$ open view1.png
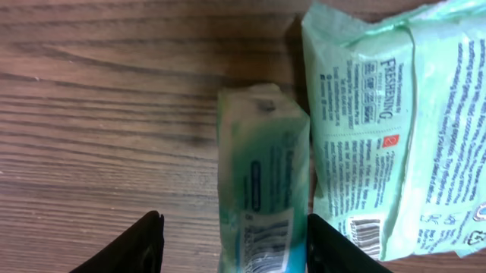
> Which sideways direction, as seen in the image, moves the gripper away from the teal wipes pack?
Left
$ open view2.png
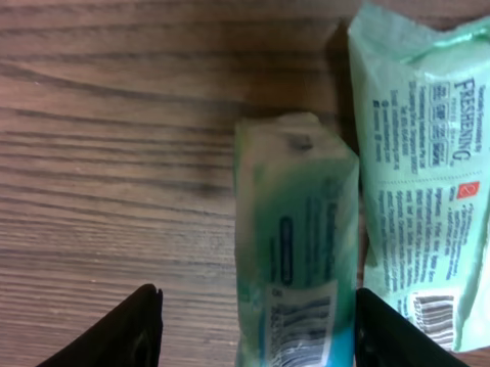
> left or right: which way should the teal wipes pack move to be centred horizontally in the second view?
Left
